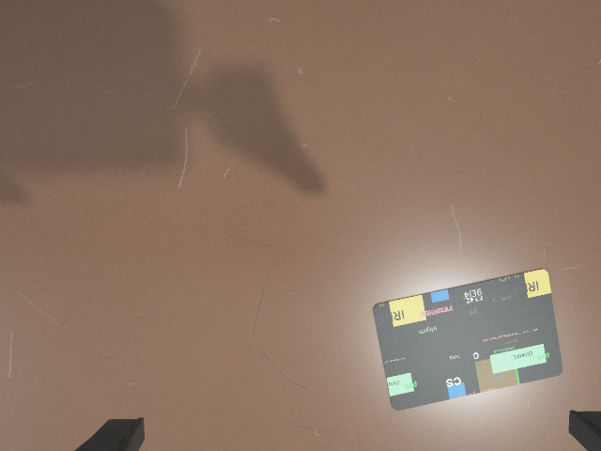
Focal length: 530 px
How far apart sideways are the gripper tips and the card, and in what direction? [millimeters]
right by 68 millimeters
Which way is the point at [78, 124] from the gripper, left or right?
left
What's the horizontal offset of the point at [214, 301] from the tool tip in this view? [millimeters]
left by 53 millimeters
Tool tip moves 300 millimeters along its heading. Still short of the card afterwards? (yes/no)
no
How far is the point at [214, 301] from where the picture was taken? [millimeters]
247 millimeters
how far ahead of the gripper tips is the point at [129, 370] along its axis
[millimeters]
117 millimeters
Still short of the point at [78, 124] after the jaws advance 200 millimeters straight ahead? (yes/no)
no
